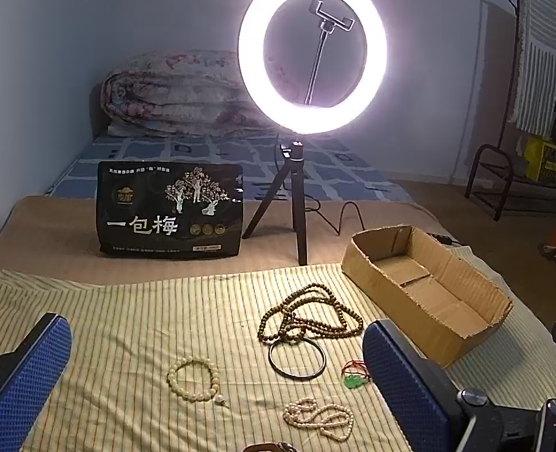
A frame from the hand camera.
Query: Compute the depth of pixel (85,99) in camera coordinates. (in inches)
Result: The camera is 40.7in from pixel (85,99).
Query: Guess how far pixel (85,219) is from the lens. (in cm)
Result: Roughly 60.5cm from the viewpoint.
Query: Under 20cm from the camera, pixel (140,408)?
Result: No.
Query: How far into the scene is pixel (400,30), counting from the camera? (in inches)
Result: It's roughly 67.7in from the lens.
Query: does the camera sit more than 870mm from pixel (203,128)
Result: Yes.
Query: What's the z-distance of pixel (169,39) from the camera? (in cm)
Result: Roughly 147.8cm from the viewpoint.
